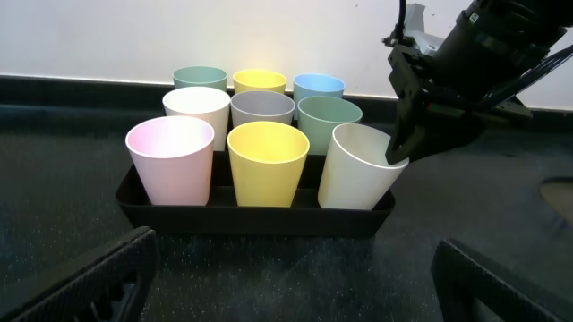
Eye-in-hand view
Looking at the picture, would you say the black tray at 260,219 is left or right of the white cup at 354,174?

Left

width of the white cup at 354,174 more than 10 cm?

No

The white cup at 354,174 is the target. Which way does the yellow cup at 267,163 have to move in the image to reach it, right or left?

Right

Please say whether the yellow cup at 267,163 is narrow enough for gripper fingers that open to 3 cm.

No

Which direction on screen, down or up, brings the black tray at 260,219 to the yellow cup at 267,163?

Up

